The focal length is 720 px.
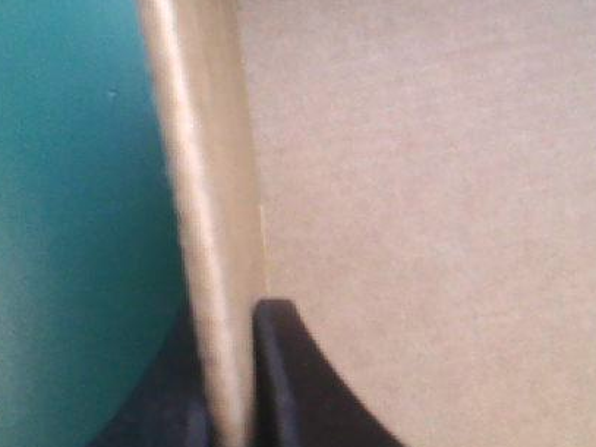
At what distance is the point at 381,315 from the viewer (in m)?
0.177

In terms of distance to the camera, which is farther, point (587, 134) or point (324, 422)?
point (587, 134)

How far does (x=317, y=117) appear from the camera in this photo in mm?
171

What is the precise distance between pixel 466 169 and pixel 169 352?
10.1cm

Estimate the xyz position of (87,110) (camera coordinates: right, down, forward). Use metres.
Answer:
(-0.058, -0.031, 0.195)

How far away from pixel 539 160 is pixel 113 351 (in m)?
0.123

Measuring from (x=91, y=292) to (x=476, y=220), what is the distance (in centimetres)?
10.5

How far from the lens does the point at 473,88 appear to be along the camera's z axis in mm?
173

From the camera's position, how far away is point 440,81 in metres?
0.172

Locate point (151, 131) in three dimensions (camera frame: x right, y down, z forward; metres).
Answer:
(-0.041, -0.026, 0.198)

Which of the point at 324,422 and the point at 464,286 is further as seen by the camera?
the point at 464,286

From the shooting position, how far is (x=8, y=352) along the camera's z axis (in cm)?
20.1

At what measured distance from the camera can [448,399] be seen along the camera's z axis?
0.182 metres

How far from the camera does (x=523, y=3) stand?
0.171 meters

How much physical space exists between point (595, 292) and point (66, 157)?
0.456ft

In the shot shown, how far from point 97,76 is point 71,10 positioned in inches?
0.77

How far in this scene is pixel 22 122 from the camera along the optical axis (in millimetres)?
194

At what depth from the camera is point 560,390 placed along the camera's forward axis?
0.185m

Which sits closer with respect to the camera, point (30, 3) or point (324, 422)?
point (324, 422)

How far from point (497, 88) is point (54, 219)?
12.1 centimetres

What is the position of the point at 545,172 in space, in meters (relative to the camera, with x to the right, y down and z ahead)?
(0.058, -0.012, 0.177)
